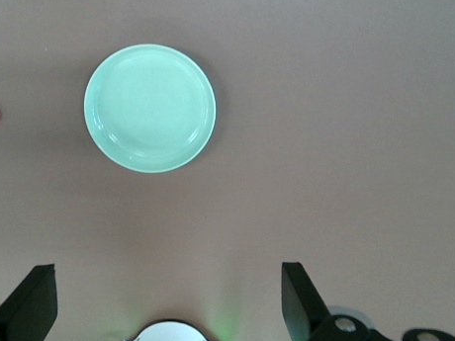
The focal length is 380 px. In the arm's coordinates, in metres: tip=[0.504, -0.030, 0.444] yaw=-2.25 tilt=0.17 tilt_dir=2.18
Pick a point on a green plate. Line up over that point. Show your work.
Green plate: pixel (148, 99)
Where the gripper would land: (197, 91)
Offset right in the picture ≈ -0.075 m
Offset up in the picture ≈ -0.013 m
Picture right, in the arm's axes = (cos(yaw), sin(yaw)) = (cos(-2.25), sin(-2.25)) = (-0.628, -0.778)
Picture up, in the arm's axes = (-sin(yaw), cos(yaw)) = (0.778, -0.628)
Move = offset right * picture right + offset up * picture up = -0.075 * (-0.628, -0.778) + (-0.013) * (0.778, -0.628) = (0.037, 0.067) m
Target = tip + move = (0.504, -0.030) + (0.037, 0.067) = (0.541, 0.037) m
Length of the move = sqrt(0.037^2 + 0.067^2) = 0.077 m
Lined up to begin with (within 0.02 m)? 0.077 >= 0.02, so no
